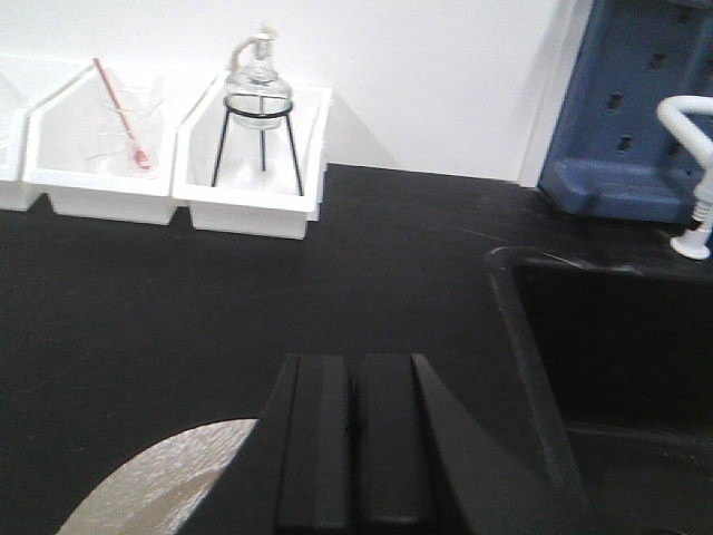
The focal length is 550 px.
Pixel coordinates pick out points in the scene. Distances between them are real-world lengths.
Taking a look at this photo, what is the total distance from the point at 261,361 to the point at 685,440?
649mm

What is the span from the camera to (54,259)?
57.7cm

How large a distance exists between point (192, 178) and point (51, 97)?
0.639 feet

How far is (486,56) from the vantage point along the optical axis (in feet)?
2.40

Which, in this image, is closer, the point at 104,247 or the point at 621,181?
the point at 104,247

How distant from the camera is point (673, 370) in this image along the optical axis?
2.412 ft

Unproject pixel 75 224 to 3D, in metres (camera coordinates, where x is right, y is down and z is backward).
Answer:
(-0.316, -0.031, -0.631)

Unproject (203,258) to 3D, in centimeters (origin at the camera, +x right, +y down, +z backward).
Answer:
(-16.5, 0.7, -60.1)

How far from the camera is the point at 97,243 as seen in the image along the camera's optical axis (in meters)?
0.61

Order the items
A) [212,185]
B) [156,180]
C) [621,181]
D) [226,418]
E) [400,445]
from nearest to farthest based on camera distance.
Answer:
1. [400,445]
2. [226,418]
3. [156,180]
4. [212,185]
5. [621,181]

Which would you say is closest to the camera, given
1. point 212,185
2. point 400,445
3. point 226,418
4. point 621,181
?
point 400,445

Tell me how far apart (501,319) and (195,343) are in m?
0.30

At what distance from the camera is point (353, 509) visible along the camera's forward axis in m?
0.08

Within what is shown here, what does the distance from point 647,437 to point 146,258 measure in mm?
711

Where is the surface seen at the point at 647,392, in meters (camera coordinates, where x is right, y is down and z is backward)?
(0.396, 0.192, -0.759)

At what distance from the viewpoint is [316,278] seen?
0.59m

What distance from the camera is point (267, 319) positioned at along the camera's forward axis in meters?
0.53

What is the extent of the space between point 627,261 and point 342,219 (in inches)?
13.82

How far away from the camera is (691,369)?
733 mm

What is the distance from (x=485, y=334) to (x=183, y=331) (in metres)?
0.29

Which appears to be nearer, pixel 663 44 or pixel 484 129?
pixel 663 44

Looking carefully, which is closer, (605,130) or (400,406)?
(400,406)

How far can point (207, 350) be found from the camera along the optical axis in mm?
493
